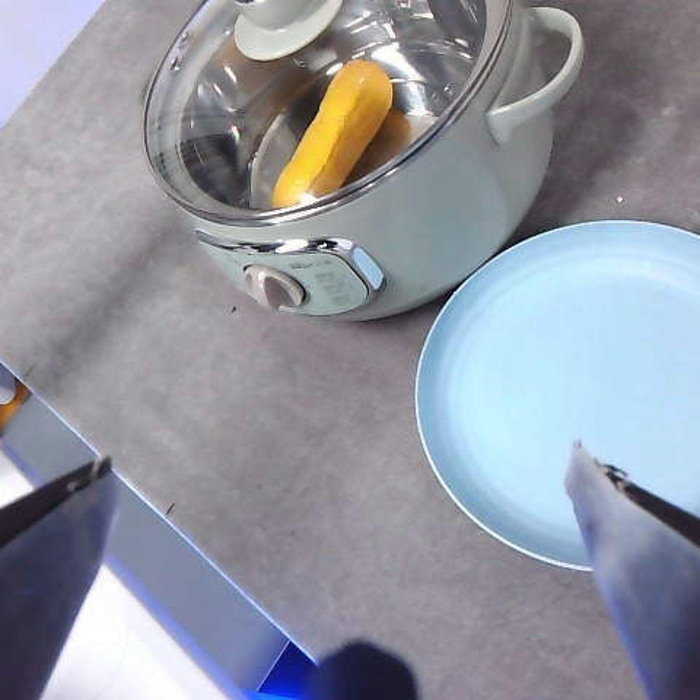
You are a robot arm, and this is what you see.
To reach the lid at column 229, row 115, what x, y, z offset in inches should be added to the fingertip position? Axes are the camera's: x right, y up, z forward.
(-3.3, 7.5, 13.1)
